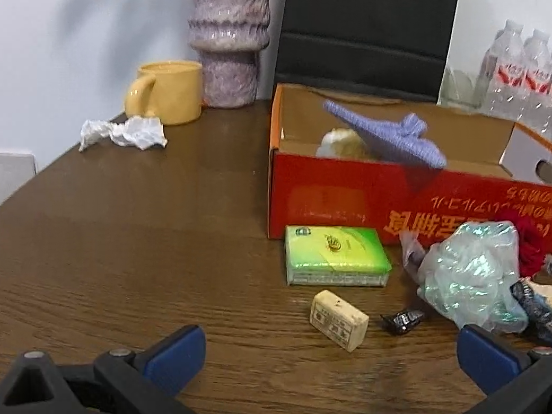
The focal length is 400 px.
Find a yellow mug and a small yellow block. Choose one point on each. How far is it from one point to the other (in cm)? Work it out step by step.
Yellow mug: pixel (164, 91), depth ≈ 46.7 cm
Small yellow block: pixel (335, 316), depth ≈ 20.9 cm
Offset in the image plane ≈ 31.9 cm
Depth offset = 46.7 - 20.9 = 25.8 cm
Straight-line distance = √(offset in the image plane² + depth offset²) = √(31.9² + 25.8²) = 41.0 cm
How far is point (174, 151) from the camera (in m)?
0.42
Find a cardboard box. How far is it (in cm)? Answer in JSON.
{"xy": [503, 166], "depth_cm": 52.1}
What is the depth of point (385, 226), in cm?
29.7
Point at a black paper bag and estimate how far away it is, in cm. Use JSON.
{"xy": [370, 3], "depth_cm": 51.1}
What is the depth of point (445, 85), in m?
0.64
